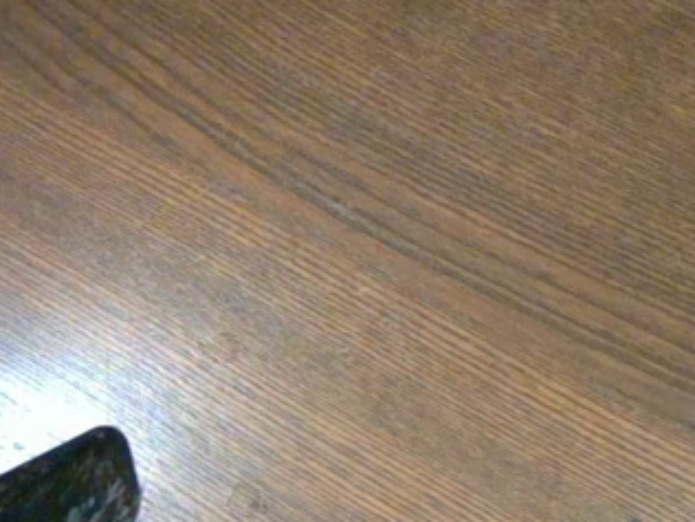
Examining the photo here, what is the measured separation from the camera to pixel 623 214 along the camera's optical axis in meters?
0.214

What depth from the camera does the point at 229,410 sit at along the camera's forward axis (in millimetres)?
255

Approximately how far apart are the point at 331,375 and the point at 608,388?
90 millimetres

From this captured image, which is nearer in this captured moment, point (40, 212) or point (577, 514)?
point (577, 514)

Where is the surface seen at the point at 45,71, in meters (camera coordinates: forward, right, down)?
(0.282, -0.107, -0.069)

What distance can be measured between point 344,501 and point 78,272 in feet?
0.404

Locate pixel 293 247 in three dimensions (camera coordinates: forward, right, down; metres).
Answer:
(0.249, -0.017, -0.005)

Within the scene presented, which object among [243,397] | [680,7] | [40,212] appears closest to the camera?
[680,7]

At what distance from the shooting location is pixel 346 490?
242mm

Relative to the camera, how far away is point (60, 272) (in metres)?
0.277

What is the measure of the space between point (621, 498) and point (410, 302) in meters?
0.090

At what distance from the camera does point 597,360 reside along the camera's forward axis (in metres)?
0.216

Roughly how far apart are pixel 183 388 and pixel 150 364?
1.5 centimetres

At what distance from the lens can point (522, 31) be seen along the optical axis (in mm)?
226

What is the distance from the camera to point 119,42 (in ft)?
0.894

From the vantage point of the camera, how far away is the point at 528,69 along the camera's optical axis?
22.5cm

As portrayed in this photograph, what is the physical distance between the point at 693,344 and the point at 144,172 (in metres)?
0.195

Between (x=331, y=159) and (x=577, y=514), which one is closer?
(x=577, y=514)

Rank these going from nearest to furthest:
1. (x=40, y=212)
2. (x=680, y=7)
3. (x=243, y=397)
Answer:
(x=680, y=7), (x=243, y=397), (x=40, y=212)

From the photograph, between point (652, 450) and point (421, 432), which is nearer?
point (652, 450)

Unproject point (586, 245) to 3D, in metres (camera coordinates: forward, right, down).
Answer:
(0.218, 0.075, -0.005)

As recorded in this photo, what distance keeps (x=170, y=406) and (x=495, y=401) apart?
0.366 ft

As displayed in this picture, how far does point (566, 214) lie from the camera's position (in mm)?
220
